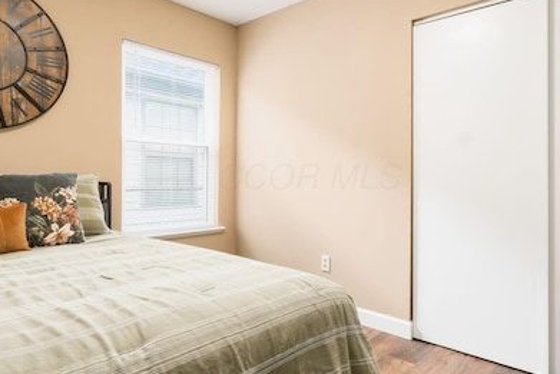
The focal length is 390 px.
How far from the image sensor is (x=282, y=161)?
3350mm

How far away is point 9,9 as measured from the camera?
2.48 meters

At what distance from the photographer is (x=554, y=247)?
6.56 feet

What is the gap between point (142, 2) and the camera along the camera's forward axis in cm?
311

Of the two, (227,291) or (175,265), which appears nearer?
(227,291)

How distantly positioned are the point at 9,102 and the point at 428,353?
2.98 metres

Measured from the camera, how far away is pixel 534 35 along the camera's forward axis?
6.57 ft

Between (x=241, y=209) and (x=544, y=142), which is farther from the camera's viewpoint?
(x=241, y=209)

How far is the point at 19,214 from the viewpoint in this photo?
2010 millimetres

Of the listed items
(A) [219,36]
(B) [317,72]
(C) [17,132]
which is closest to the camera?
(C) [17,132]

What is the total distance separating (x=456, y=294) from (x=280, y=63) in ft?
7.43

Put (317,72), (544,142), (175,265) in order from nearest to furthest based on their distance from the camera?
(175,265) < (544,142) < (317,72)

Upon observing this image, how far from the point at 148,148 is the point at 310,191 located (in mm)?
1376

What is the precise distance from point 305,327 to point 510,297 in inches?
59.6

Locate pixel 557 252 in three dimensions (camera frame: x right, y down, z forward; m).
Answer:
(1.49, 0.35, 1.99)

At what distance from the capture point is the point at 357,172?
2.84m

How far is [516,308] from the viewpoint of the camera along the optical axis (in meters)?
2.10

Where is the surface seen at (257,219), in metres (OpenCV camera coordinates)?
(-0.19, 0.29, 3.59)

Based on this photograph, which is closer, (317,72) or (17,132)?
(17,132)

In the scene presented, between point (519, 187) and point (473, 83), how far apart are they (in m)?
0.66

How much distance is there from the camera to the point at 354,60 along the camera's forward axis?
2.83 meters

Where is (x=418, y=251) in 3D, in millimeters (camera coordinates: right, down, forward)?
(926, 424, 2539)

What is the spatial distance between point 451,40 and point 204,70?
7.17 feet
